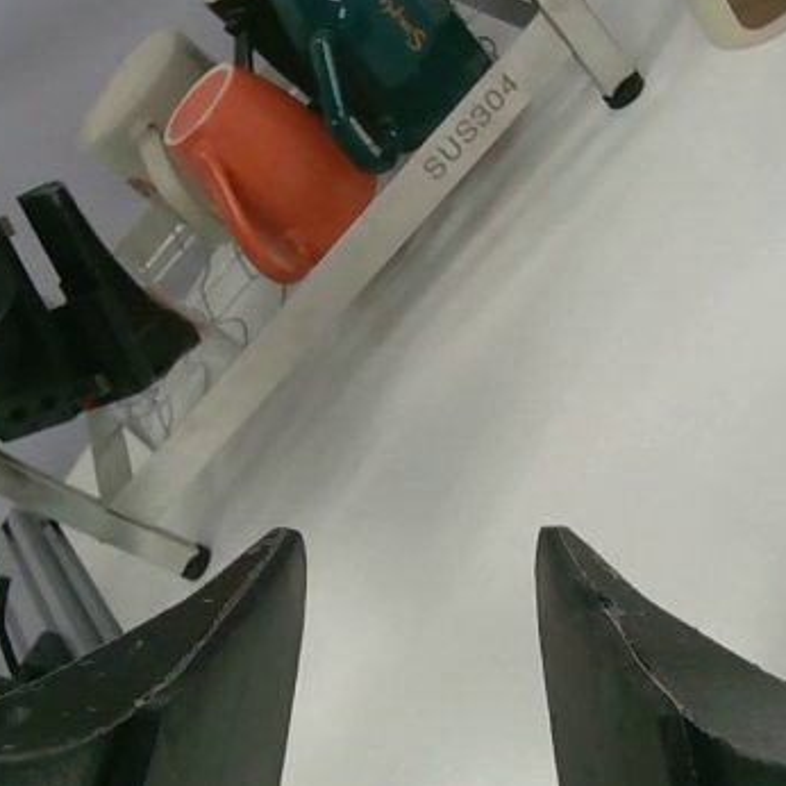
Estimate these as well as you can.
Q: I want to know how far the orange mug at column 287, row 189 is from the camera.
A: approximately 48.8 centimetres
Q: Align with the teal mug at column 398, row 60: left or right?
A: left
Q: would 26 centimetres of forward travel leave the gripper short of the teal mug at column 398, row 60
A: yes
Q: is the gripper right of the orange mug at column 287, row 189
A: yes
